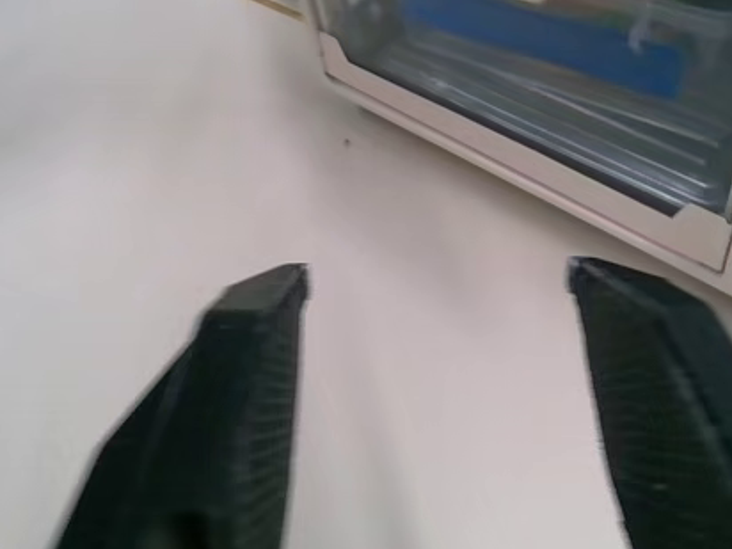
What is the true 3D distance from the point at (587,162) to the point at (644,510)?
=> That's roughly 0.241m.
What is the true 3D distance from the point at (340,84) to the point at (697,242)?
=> That's roughly 0.220m.
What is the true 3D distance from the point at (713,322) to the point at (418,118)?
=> That's roughly 0.304m.
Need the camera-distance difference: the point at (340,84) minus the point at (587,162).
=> It's 0.103m farther away.
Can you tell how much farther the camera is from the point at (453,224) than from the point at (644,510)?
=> The point at (453,224) is 0.274m farther back.
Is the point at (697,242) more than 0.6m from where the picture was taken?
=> no
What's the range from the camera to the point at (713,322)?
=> I'd estimate 0.072m.
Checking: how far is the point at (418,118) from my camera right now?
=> I'd say 0.363m.
